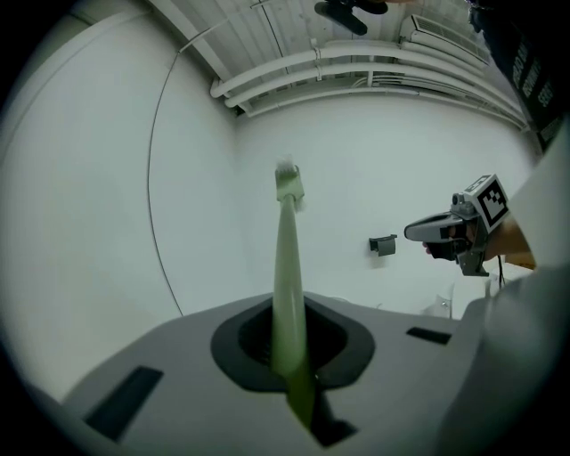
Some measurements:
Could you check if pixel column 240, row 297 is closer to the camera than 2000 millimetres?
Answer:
Yep
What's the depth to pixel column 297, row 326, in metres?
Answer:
0.084 metres
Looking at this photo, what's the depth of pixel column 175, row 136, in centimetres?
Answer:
54.6 centimetres
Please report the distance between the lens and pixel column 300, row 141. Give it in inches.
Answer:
41.2 inches
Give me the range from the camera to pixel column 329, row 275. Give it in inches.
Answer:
37.8 inches
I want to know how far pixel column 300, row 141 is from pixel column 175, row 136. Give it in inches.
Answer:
36.8 inches
